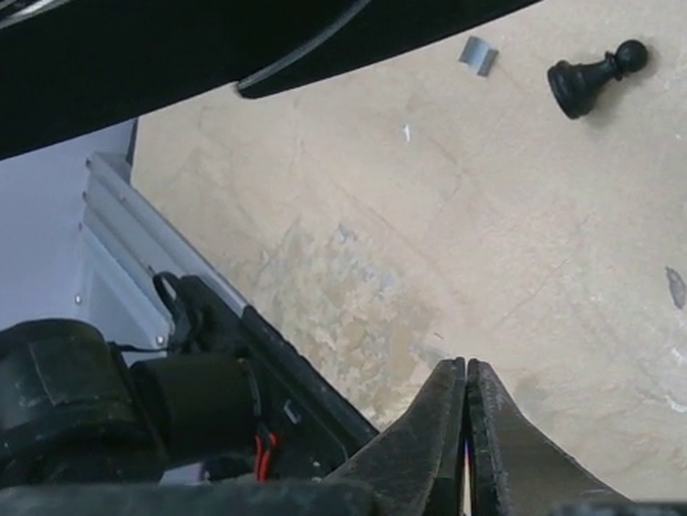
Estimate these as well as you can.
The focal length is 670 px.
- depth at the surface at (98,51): 11 centimetres
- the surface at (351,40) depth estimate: 10 centimetres
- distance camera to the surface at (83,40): 10 centimetres
